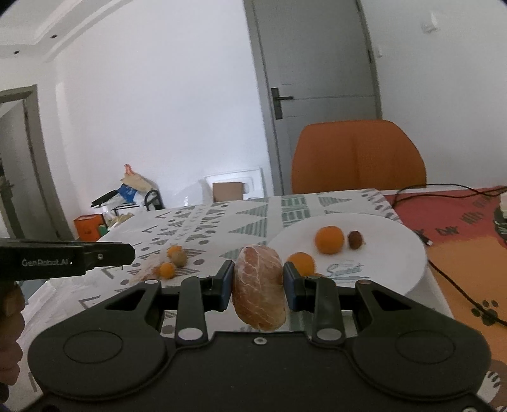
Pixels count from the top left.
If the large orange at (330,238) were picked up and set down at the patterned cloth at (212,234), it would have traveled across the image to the left.
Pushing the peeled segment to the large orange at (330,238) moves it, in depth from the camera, farther
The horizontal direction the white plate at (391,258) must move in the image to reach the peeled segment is left.
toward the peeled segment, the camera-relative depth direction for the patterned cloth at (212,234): closer
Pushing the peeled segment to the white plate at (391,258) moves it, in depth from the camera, farther
